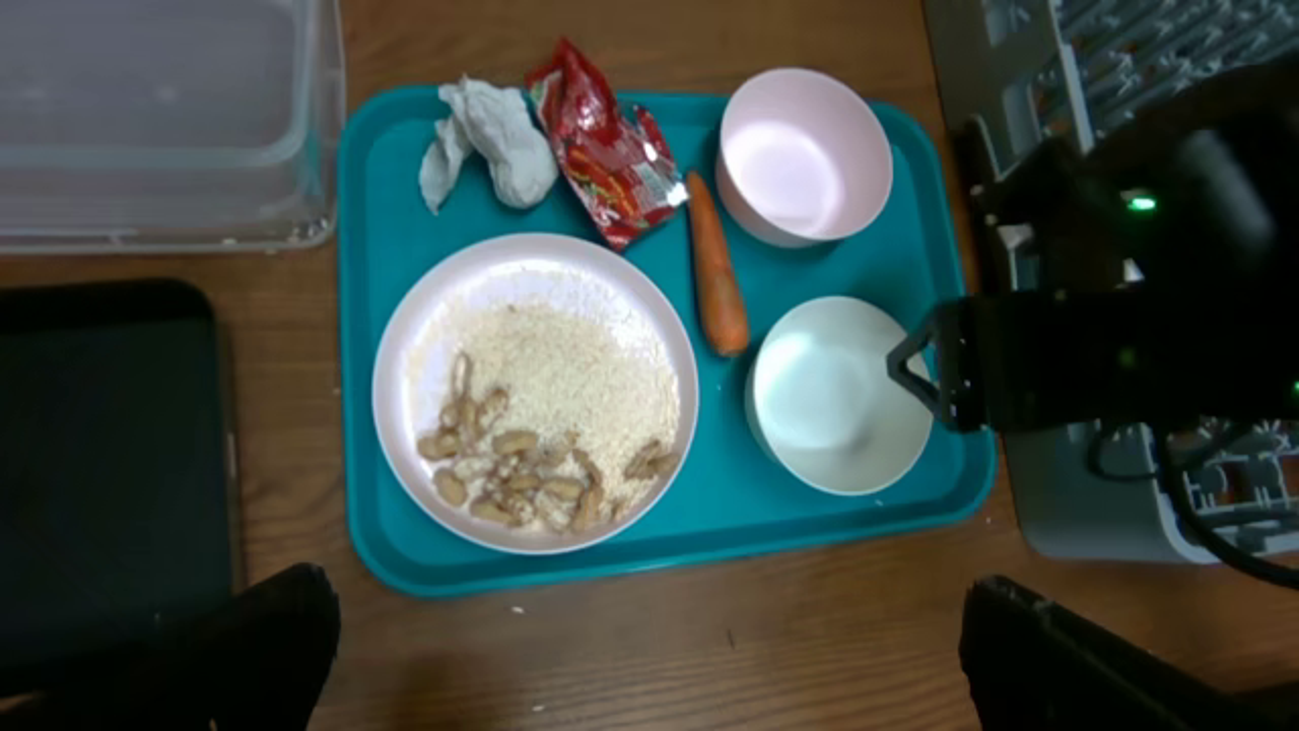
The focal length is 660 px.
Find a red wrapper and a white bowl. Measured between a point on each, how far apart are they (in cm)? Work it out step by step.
Red wrapper: at (611, 151), depth ≈ 42.5 cm
White bowl: at (841, 425), depth ≈ 42.5 cm
Difference in the image plane ≈ 23.0 cm
Depth difference = 42.5 - 42.5 = 0.0 cm
Straight-line distance = sqrt(difference in the image plane^2 + depth difference^2) = sqrt(23.0^2 + 0.0^2) = 23.0 cm
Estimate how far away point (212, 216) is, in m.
0.351
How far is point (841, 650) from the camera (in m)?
0.412
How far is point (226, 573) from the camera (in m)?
0.340
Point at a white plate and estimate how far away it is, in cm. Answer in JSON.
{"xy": [498, 275], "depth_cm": 39.7}
